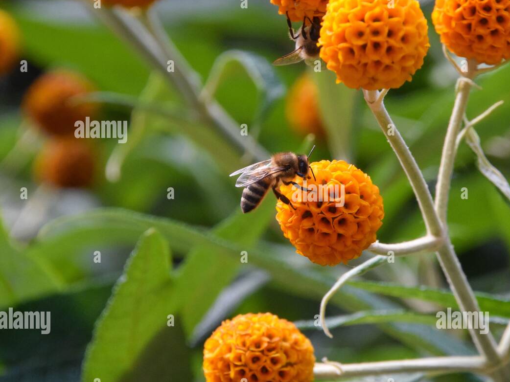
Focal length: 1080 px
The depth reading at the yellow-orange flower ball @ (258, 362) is 167 mm.
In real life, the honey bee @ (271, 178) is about 15 mm long.
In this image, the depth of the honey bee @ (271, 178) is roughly 187 mm.
